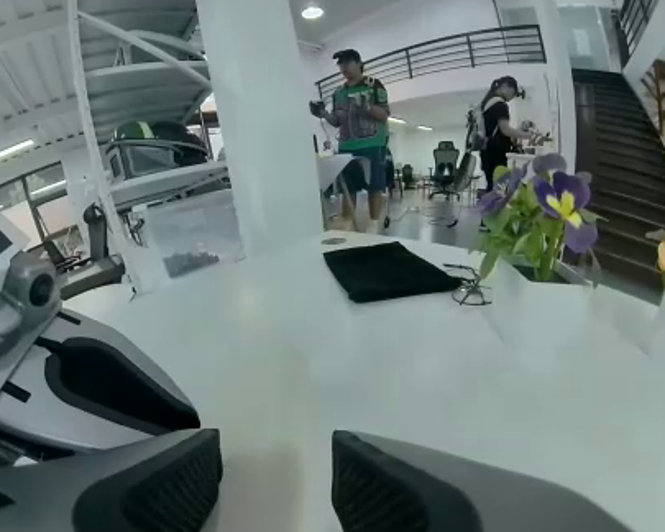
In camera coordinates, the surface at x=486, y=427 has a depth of thirteen centimetres.
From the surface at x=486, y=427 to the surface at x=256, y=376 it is seventeen centimetres.
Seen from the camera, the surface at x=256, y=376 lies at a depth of eighteen centimetres.
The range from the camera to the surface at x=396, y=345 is twenty-two centimetres.
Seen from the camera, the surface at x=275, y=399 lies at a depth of sixteen centimetres.
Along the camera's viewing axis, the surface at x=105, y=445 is six centimetres out.
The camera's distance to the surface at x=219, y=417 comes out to fourteen centimetres.
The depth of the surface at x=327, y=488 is ten centimetres.
